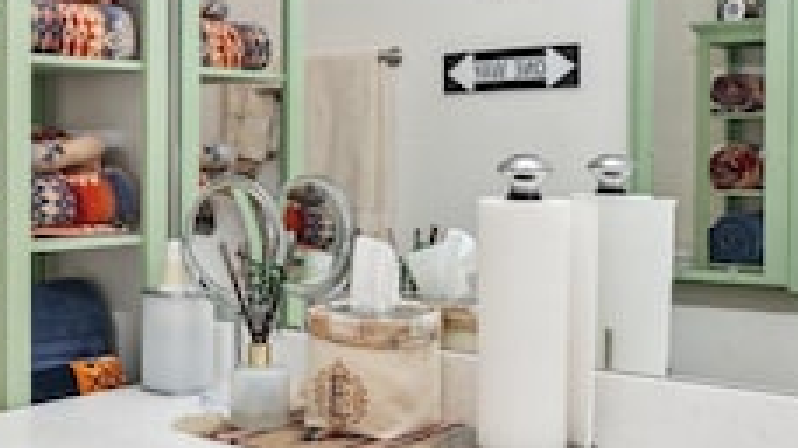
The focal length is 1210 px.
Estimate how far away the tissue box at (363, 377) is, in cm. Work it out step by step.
Endpoints: (304, 368), (442, 368)
Physical span ~ 16.6 cm
Span in pixels = 442 - 304 = 138 px
Depth = focal length * physical span / span in pixels = 1210 * 16.6 / 138 = 145.6 cm
